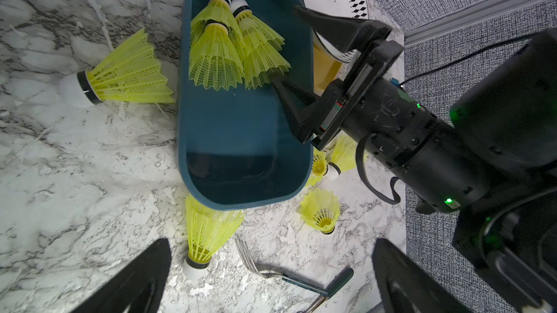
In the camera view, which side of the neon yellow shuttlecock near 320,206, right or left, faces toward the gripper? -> left
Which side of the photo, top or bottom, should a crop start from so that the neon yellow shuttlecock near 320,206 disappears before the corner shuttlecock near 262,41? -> bottom
